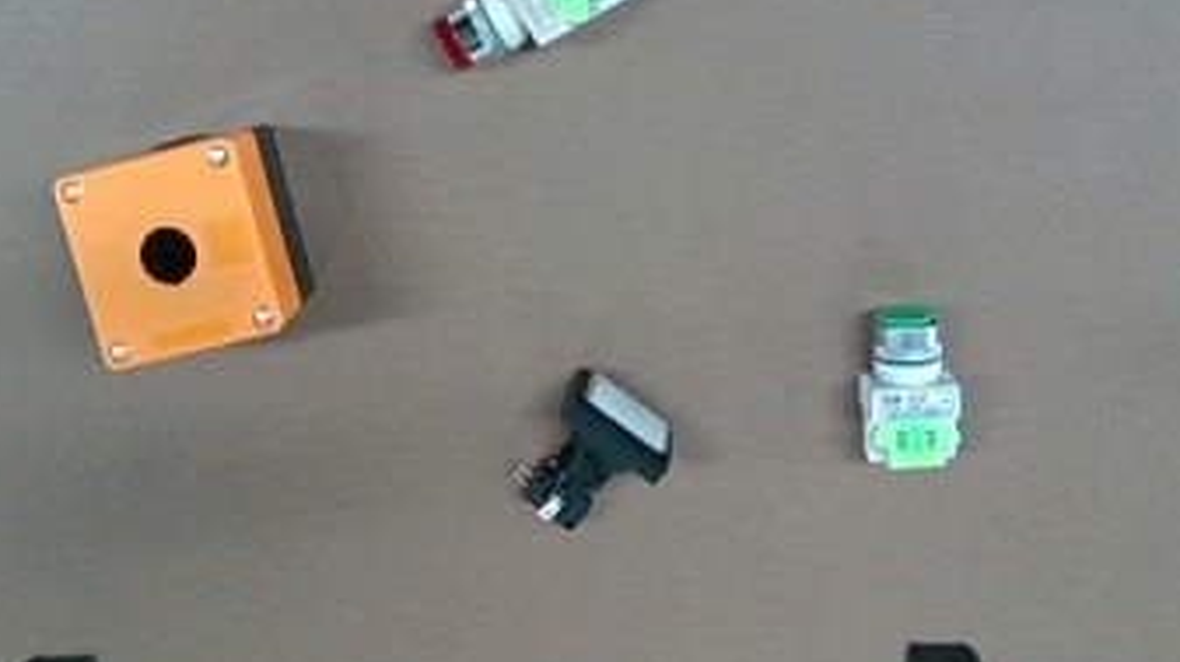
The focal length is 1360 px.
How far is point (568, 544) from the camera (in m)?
0.595
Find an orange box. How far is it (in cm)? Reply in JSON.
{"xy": [187, 246], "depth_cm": 52.5}
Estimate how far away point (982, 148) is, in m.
0.573
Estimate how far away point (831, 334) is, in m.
0.583
